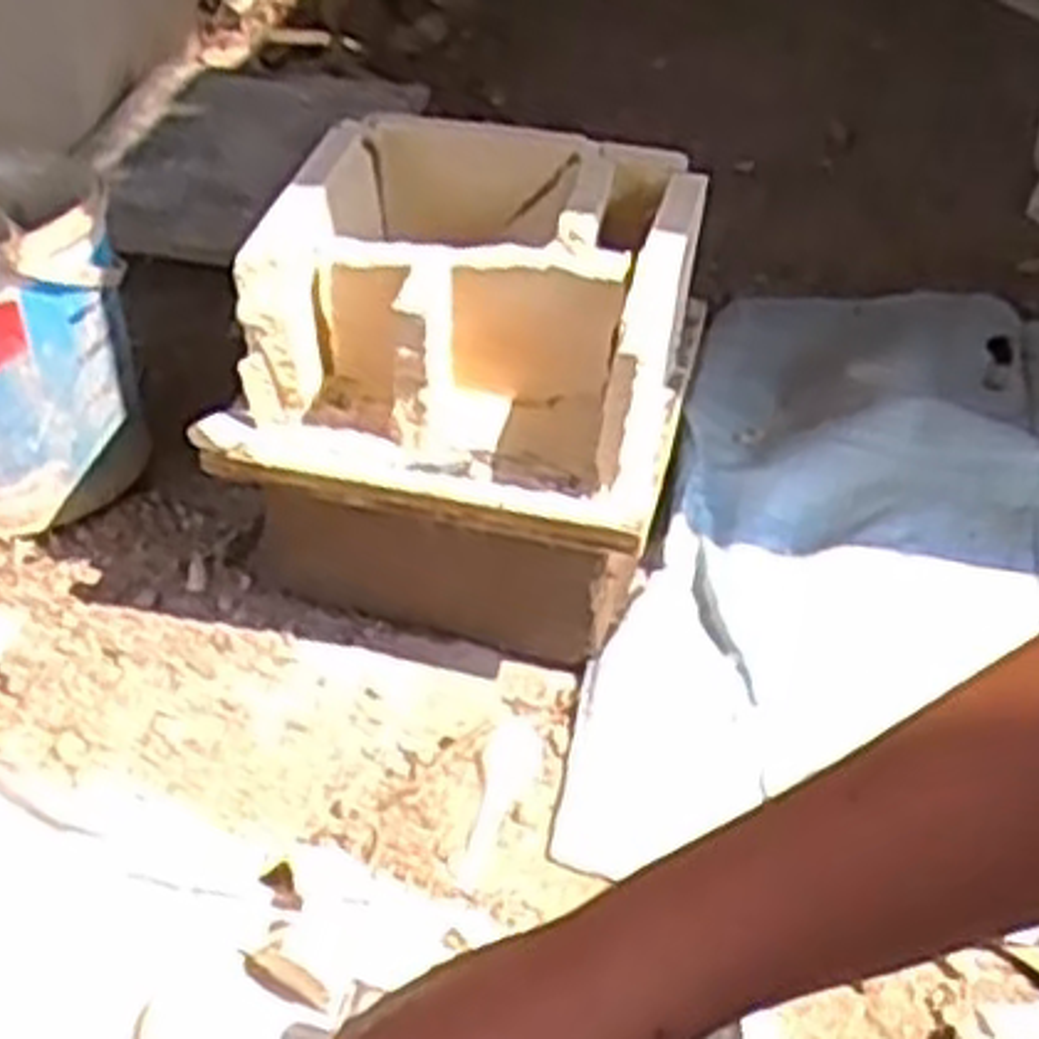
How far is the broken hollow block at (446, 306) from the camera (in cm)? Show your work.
Edges: (232, 277), (685, 362)
Physical size ≈ 25.6 cm
Size in the image = √((685 - 232)² + (362 - 277)²) = 461 px
Focal length ≈ 1490 px
Distance = focal length · physical size / size in the image = 1490 · 25.6 / 461 = 82.7 cm
